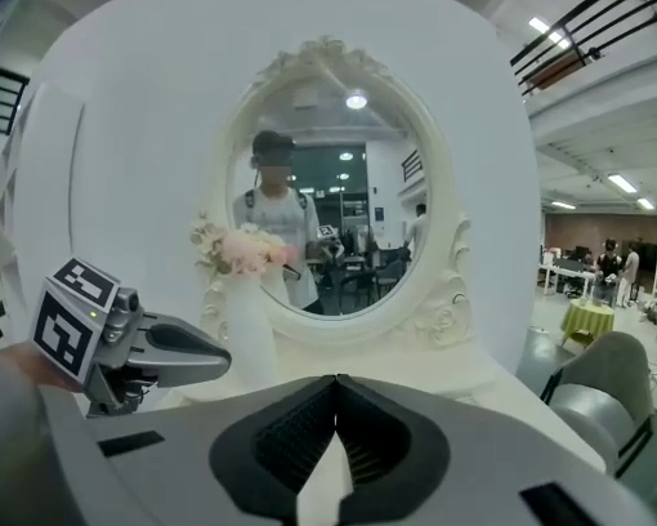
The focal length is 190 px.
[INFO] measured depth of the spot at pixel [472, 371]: 32 centimetres
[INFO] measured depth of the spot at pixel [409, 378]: 34 centimetres
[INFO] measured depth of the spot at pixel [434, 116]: 35 centimetres
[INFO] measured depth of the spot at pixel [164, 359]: 14 centimetres
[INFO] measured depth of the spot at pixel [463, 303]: 40 centimetres
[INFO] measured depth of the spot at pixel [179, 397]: 31 centimetres
